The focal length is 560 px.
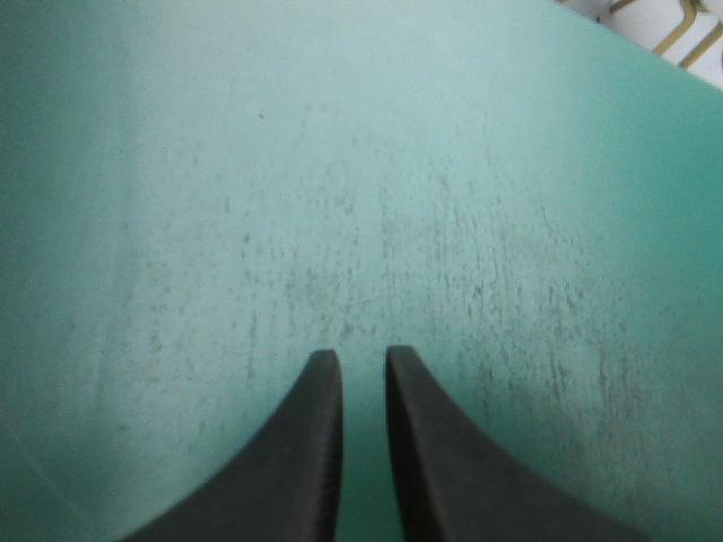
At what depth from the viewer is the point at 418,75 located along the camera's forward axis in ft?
1.417

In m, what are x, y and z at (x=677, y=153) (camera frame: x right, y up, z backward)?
(0.337, 0.095, -0.595)

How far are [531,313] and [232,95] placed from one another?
255mm

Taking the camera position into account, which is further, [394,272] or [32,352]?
[394,272]

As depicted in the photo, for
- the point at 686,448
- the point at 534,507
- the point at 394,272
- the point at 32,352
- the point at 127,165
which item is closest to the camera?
the point at 534,507

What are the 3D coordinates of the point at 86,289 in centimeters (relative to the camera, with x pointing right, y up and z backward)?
(-12.6, -2.2, -26.3)

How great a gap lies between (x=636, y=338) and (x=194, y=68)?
1.276ft

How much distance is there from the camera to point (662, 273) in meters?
0.505

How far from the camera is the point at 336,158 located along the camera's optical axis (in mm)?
363

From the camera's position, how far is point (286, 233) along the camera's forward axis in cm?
32.6

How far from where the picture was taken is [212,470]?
26.5 cm

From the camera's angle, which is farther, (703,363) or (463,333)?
(703,363)

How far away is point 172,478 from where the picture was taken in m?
0.255

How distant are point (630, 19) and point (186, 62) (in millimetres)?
2700

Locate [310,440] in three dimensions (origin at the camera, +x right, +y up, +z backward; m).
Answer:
(-0.007, -0.029, -0.081)

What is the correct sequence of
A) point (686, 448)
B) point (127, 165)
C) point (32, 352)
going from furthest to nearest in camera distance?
point (686, 448)
point (127, 165)
point (32, 352)

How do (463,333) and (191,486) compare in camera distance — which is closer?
(191,486)

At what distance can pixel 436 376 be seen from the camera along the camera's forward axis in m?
0.346

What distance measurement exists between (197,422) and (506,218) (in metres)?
0.269

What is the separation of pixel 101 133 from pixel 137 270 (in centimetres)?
7.5

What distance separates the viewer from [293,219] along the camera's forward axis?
33.2 centimetres

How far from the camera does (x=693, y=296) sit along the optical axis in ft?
1.695

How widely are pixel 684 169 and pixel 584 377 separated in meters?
0.306
